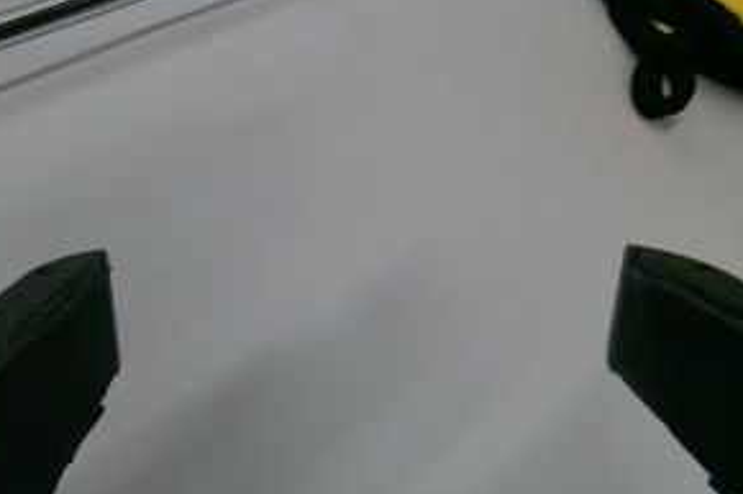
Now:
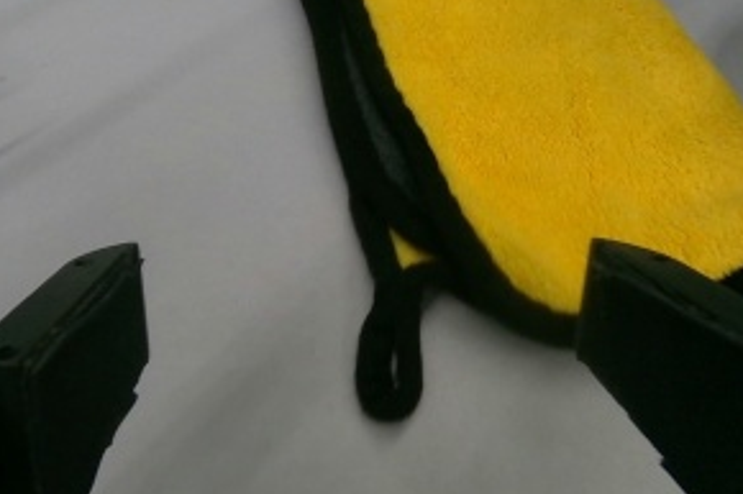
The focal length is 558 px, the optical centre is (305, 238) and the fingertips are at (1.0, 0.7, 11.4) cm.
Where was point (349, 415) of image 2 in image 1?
[622, 114]
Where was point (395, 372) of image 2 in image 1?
[666, 90]
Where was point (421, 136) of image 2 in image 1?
out of view
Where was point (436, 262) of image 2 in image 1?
[703, 31]
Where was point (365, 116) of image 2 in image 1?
out of view
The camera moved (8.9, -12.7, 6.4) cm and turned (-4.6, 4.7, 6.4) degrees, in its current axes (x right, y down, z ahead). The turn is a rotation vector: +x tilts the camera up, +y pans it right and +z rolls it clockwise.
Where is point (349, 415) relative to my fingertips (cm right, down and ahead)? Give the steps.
Match in image 1: (622, 114)
Lens distortion: small
Corrected for the turn = (622, 114) rotated by (4.6, -4.7, -6.4) degrees = (553, 40)
Shift in y = 40 - 415 = -375 px
Pixels from centre = 40 - 238 = -198 px
Depth = (focal length * move down - pixels from centre * move ahead) / shift = (558 * (-12.7) - (-198) * 6.4) / (-375) = (-7086.6 - (-1267.2)) / (-375) = -5819.4 / (-375) = 15.5 cm
Right of the camera = (x - centre x) * depth / focal length = (349 - 305) * 15.5 / 558 = 1.2 cm
Down from the camera = (y - centre y) * depth / focal length = (415 - 238) * 15.5 / 558 = 4.9 cm
Offset = (right, down, depth) - fingertips = (1.2, 4.9, 15.5) - (1.0, 0.7, 11.4) = (0.2, 4.2, 4.1) cm
Is that point where the fingertips would close? no
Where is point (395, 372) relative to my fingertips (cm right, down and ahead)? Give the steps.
Match in image 1: (666, 90)
Lens distortion: small
Corrected for the turn = (666, 90) rotated by (4.6, -4.7, -6.4) degrees = (592, 13)
Shift in y = 13 - 372 = -359 px
Pixels from centre = 13 - 238 = -225 px
Depth = (focal length * move down - pixels from centre * move ahead) / shift = (558 * (-12.7) - (-225) * 6.4) / (-359) = (-7086.6 - (-1440)) / (-359) = -5646.6 / (-359) = 15.7 cm
Right of the camera = (x - centre x) * depth / focal length = (395 - 305) * 15.7 / 558 = 2.5 cm
Down from the camera = (y - centre y) * depth / focal length = (372 - 238) * 15.7 / 558 = 3.8 cm
Offset = (right, down, depth) - fingertips = (2.5, 3.8, 15.7) - (1.0, 0.7, 11.4) = (1.5, 3.1, 4.3) cm
Is that point where the fingertips would close? no
